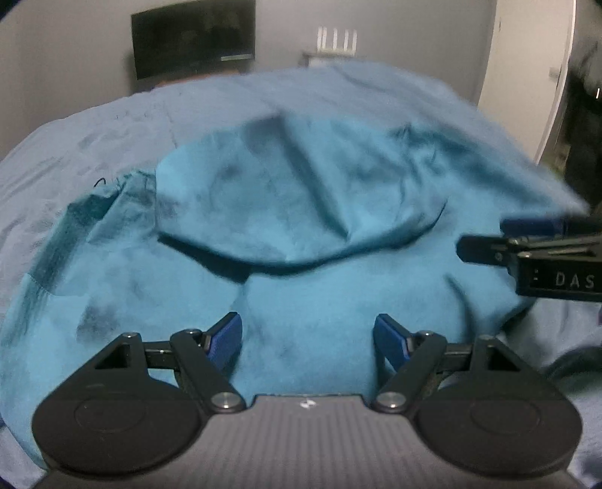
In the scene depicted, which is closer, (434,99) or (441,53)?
(434,99)

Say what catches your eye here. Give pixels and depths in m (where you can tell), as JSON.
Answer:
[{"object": "folded teal garment", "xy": [301, 210], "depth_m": 0.298}, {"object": "door", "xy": [527, 75]}, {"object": "bed", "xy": [94, 150], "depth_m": 0.385}]

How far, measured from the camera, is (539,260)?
0.370ft

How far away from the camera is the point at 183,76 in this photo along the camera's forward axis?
1347 millimetres

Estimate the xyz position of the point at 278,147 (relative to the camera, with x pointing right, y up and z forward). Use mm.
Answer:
(-36, 125, 313)

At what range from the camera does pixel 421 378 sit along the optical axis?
6.9 centimetres

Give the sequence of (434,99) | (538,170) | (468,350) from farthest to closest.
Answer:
(434,99) → (538,170) → (468,350)

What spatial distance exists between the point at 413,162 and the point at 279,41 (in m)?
1.714

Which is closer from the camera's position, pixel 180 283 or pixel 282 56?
pixel 180 283

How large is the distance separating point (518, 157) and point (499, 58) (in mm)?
2432

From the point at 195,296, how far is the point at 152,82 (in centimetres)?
190.7

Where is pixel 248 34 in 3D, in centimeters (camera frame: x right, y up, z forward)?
(-36.1, 132.1, 128.1)

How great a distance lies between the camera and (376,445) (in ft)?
0.151

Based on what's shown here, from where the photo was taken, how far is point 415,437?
47mm

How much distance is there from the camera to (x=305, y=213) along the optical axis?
29.5 cm

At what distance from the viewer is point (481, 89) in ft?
6.635

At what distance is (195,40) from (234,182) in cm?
159.3

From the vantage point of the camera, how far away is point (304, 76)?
0.795 meters
